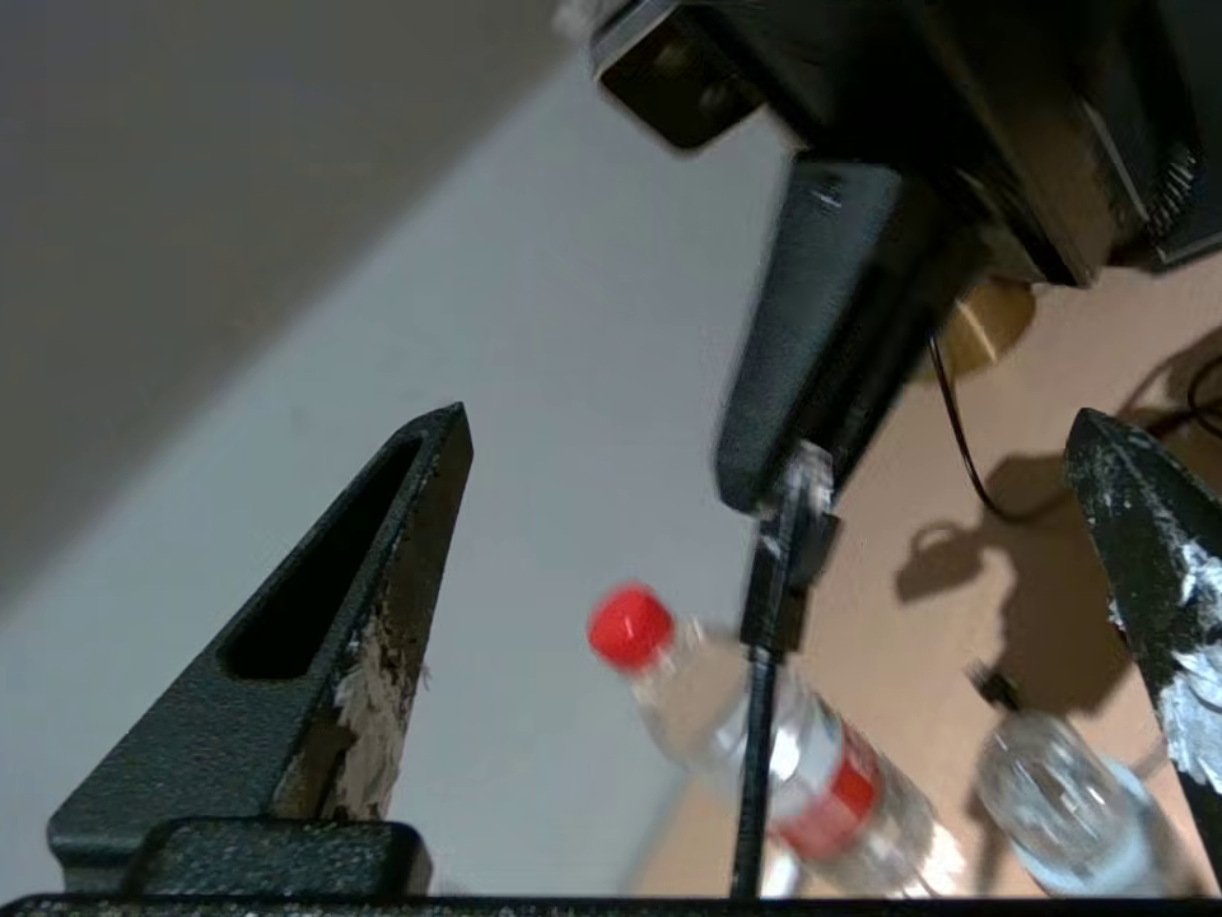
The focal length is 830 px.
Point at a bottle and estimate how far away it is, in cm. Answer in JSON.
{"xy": [1074, 810], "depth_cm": 31.5}
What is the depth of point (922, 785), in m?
0.452
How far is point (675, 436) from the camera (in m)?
0.578
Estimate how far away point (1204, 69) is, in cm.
49.4
